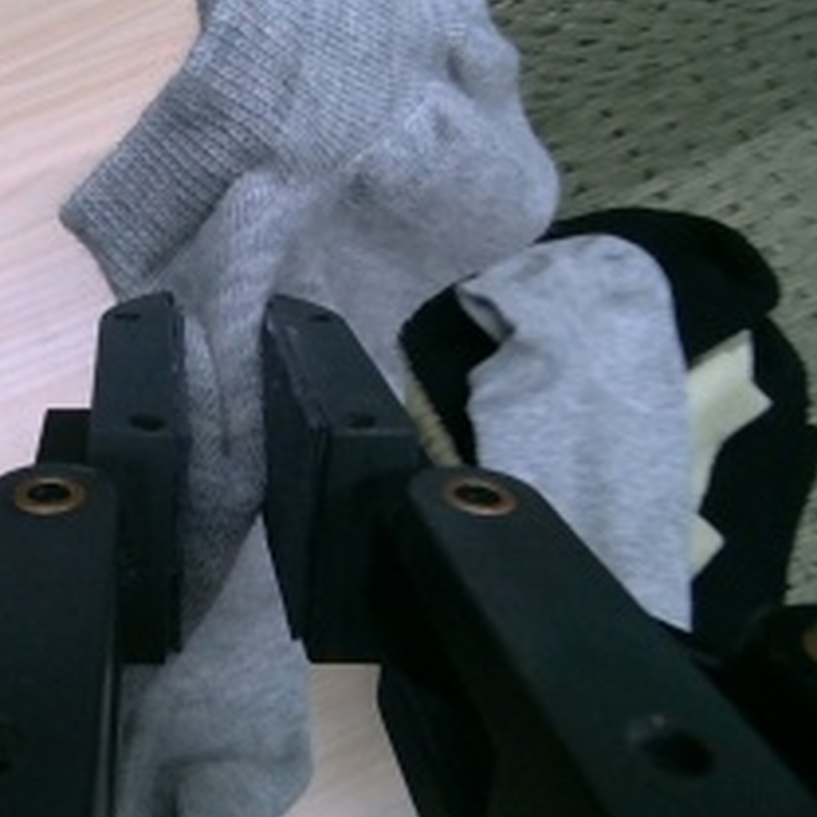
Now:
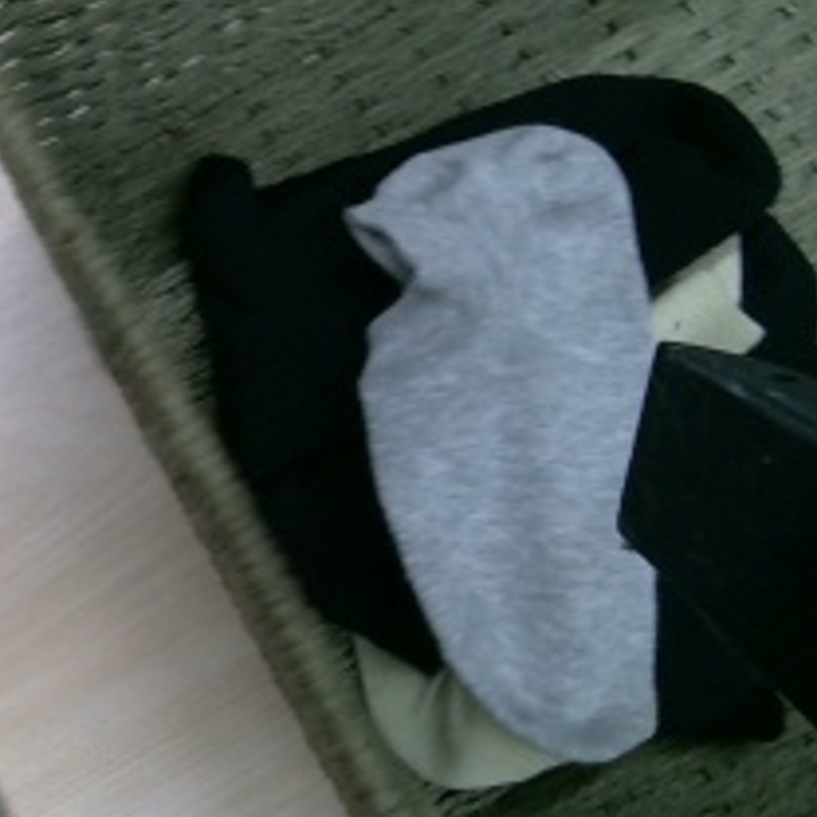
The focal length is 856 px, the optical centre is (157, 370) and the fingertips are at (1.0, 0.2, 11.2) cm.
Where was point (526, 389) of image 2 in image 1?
[596, 423]
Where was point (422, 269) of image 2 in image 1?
[518, 328]
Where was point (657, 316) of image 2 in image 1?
[692, 381]
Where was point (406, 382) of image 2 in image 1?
[507, 409]
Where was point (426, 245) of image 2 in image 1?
[521, 312]
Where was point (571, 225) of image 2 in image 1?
[627, 310]
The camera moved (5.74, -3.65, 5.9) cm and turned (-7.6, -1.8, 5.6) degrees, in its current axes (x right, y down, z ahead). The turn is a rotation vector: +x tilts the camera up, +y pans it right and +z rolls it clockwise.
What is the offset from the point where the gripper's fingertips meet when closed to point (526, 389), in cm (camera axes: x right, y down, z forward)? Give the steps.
In image 1: (596, 423)
Lens distortion: small
Corrected for the turn = (596, 423) rotated by (7.6, 1.8, -5.6) degrees = (630, 264)
Parallax in y = 264 − 389 = -125 px
Pixels from centre = 264 − 370 = -106 px
Depth = (focal length × move down − pixels from centre × move ahead) / parallax = (856 × (-3.65) − (-106) × 5.9) / (-125) = (-3124.4 − (-625.4)) / (-125) = -2499 / (-125) = 20.0 cm
Right of the camera = (x − centre x) × depth / focal length = (526 − 157) × 20.0 / 856 = 8.6 cm
Down from the camera = (y − centre y) × depth / focal length = (389 − 370) × 20.0 / 856 = 0.4 cm
Offset = (right, down, depth) − fingertips = (8.6, 0.4, 20.0) − (1.0, 0.2, 11.2) = (7.6, 0.2, 8.8) cm
If I closed now, would that point be between the fingertips? no
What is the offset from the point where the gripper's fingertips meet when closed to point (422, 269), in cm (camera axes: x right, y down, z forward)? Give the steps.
In image 1: (518, 328)
Lens distortion: small
Corrected for the turn = (518, 328) rotated by (7.6, 1.8, -5.6) degrees = (545, 174)
Parallax in x = 545 − 422 = 123 px
Pixels from centre = 545 − 157 = 388 px
Depth = (focal length × move right − pixels from centre × move ahead) / parallax = (856 × 5.74 − 388 × 5.9) / 123 = (4913.44 − 2289.2) / 123 = 2624.24 / 123 = 21.3 cm
Right of the camera = (x − centre x) × depth / focal length = (422 − 157) × 21.3 / 856 = 6.6 cm
Down from the camera = (y − centre y) × depth / focal length = (269 − 370) × 21.3 / 856 = -2.5 cm
Offset = (right, down, depth) − fingertips = (6.6, -2.5, 21.3) − (1.0, 0.2, 11.2) = (5.6, -2.7, 10.1) cm
If I closed now, would that point be between the fingertips? no
